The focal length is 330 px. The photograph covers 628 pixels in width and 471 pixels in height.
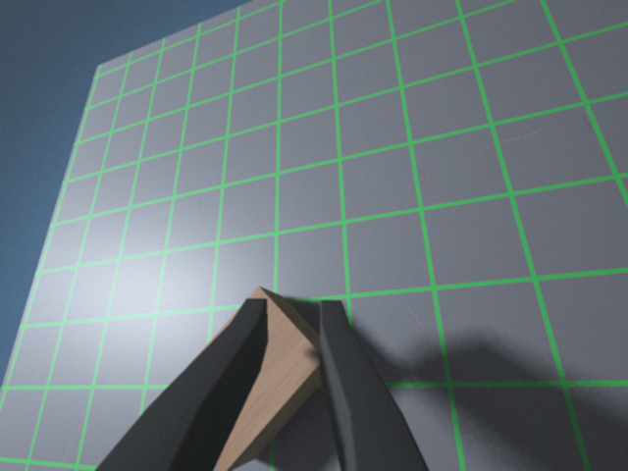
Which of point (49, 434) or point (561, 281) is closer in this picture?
point (561, 281)

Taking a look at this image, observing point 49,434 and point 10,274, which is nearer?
point 49,434

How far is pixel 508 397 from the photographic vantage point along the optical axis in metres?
0.14

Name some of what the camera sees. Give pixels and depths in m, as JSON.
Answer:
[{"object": "block", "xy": [275, 381], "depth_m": 0.150}]

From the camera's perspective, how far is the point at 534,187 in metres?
0.17

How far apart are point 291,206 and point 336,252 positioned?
45 mm

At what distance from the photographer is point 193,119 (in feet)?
0.92

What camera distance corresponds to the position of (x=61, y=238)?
0.29m

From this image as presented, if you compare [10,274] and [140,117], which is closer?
[140,117]

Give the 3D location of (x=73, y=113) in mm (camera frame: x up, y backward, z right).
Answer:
(769, -2073, -1517)

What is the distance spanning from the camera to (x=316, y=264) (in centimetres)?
19.4

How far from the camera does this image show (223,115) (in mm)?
268

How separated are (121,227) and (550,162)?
0.964ft

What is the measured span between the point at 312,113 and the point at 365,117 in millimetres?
40

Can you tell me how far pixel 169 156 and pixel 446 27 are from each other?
0.23 metres

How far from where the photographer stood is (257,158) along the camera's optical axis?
23.9cm

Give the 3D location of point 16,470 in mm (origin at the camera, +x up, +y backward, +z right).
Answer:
(-156, -218, -197)

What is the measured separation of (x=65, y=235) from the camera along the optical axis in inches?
11.26
